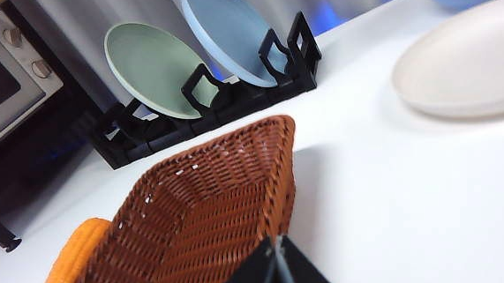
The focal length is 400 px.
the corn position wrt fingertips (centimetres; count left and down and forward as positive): (21.3, 16.7, 23.4)
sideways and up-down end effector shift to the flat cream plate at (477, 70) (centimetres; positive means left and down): (-20.3, -2.0)
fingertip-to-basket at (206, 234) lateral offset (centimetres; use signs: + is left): 6.9
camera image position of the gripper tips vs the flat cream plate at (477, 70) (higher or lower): lower
